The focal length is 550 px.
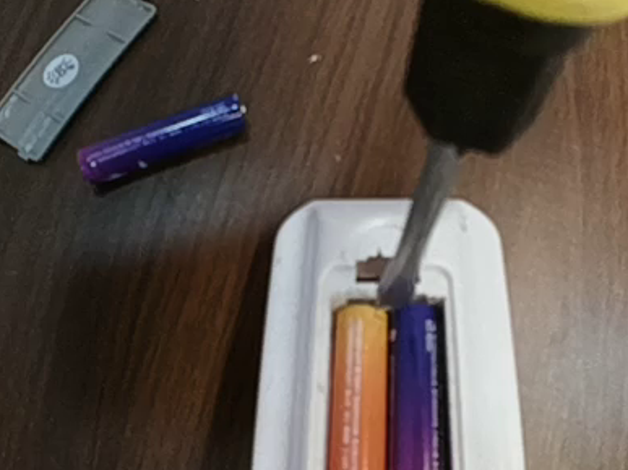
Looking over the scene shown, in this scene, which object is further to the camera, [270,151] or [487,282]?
[270,151]

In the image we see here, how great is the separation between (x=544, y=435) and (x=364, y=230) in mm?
69

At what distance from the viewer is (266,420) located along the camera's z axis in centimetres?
9.4

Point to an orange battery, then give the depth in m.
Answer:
(356, 423), 0.089 m

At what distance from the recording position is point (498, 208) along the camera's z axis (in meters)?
0.14

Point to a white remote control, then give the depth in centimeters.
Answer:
[284,371], 9.8 centimeters

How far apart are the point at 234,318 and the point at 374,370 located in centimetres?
4.3

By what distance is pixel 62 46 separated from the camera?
0.472 feet

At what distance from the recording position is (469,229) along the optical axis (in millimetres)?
111

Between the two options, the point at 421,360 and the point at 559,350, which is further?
the point at 559,350

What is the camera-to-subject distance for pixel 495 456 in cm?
8.3

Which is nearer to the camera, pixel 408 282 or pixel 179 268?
pixel 408 282

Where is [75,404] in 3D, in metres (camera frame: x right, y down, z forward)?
(-0.059, 0.040, 0.120)

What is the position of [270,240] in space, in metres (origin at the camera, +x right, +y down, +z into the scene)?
(-0.011, 0.001, 0.132)

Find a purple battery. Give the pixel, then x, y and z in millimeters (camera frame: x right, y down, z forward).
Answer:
(417, 420), at (17, 32, 89)

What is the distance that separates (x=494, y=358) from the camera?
0.09 meters

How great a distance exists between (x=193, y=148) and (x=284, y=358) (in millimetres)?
61

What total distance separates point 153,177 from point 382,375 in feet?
0.25

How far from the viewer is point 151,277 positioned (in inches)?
5.07

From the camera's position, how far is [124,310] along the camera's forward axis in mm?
127
